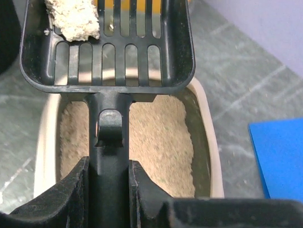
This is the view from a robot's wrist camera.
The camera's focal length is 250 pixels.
Q: The scoop seen at 105,44 closer than 4 centimeters to the fingertips? (Y/N)
A: N.
